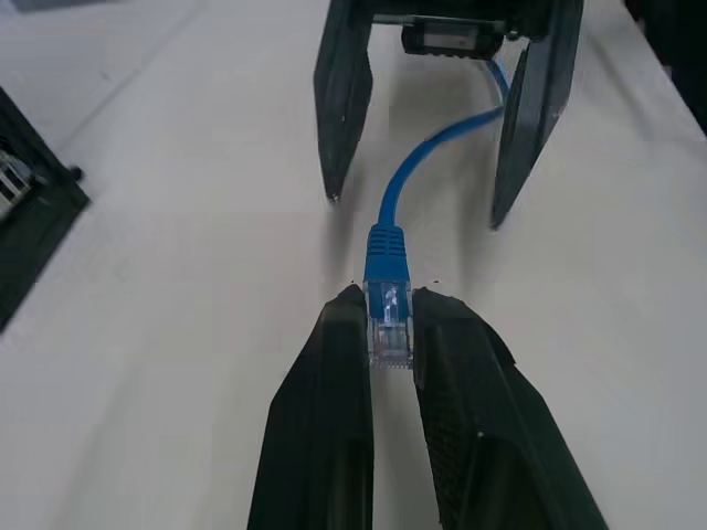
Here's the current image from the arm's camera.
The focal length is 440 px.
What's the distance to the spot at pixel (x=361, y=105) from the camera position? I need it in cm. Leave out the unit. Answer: 15.2
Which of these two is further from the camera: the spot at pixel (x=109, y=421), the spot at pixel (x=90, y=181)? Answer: spot at pixel (x=90, y=181)
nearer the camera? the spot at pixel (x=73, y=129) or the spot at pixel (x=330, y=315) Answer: spot at pixel (x=330, y=315)
